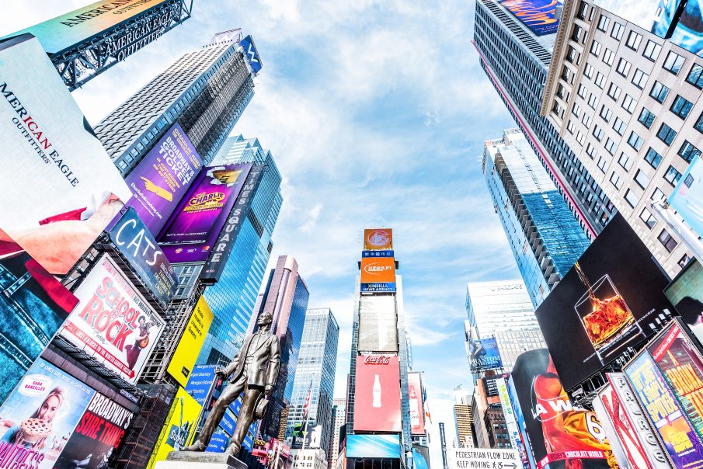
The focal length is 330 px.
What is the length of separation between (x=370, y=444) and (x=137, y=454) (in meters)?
22.0

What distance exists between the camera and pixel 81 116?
59.1ft

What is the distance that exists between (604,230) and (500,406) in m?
69.3

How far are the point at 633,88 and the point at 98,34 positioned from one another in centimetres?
5272

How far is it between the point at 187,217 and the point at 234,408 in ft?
122

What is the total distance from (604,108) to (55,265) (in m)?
44.7

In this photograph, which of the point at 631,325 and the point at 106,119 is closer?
the point at 631,325

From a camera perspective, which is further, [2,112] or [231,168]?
[231,168]

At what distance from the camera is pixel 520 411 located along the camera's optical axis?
36159 mm

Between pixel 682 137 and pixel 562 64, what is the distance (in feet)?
62.7

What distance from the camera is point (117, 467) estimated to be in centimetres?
2928

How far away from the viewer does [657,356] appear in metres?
15.7

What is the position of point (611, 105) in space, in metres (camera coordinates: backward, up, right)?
(-30.82, 12.03, 24.59)

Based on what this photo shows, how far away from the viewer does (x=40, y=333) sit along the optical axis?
16047 mm

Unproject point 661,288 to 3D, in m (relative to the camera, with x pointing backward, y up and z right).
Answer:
(-16.70, -2.87, 16.29)

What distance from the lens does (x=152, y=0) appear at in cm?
3986

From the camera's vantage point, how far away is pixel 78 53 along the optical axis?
3746 cm

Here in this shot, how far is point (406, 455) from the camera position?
57.3 m

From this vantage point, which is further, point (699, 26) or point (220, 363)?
point (220, 363)

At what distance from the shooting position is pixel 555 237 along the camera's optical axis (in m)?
67.8

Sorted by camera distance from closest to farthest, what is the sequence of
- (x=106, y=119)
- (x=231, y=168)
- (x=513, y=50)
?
(x=231, y=168) → (x=513, y=50) → (x=106, y=119)

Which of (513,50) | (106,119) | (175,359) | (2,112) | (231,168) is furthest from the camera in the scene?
(106,119)

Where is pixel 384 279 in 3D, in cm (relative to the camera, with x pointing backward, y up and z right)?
(-4806, -672, 501)
